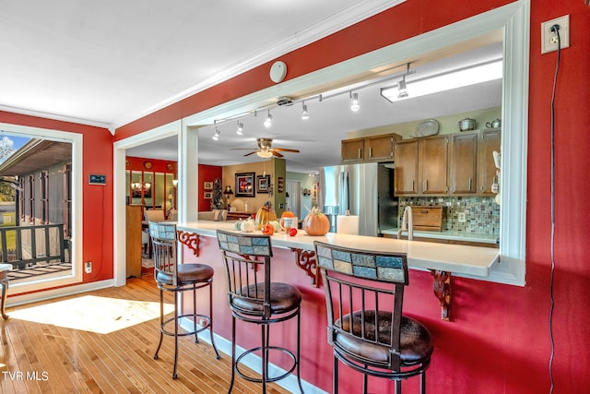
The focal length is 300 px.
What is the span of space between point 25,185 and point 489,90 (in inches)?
229

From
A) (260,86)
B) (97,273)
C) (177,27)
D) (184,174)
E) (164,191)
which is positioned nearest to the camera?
(177,27)

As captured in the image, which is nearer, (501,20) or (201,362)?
(501,20)

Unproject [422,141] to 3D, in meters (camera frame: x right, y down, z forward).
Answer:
(1.71, -0.74, 3.97)

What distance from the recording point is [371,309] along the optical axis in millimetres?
1604

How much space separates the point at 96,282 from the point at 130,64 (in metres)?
3.26

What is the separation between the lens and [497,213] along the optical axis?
3639mm

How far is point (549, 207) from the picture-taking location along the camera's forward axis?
1.18 metres

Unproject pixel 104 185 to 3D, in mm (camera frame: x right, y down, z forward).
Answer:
(-2775, -161, 4328)

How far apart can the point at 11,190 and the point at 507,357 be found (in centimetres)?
533

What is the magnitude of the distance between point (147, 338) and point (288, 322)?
1.51 m

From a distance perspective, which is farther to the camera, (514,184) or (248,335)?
(248,335)

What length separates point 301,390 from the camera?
6.32 ft

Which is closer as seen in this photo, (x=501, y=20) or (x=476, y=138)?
(x=501, y=20)

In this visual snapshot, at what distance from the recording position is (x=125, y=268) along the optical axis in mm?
4551

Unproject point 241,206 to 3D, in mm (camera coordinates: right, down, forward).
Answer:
(-1712, 298, 9586)

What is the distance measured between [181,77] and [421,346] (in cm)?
273

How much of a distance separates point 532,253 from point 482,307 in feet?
1.05

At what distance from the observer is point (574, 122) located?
1133mm

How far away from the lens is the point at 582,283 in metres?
1.11

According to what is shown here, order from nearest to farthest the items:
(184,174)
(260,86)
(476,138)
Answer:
(260,86) < (184,174) < (476,138)

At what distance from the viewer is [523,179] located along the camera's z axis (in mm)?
1230

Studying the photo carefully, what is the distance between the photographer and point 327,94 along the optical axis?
118 inches
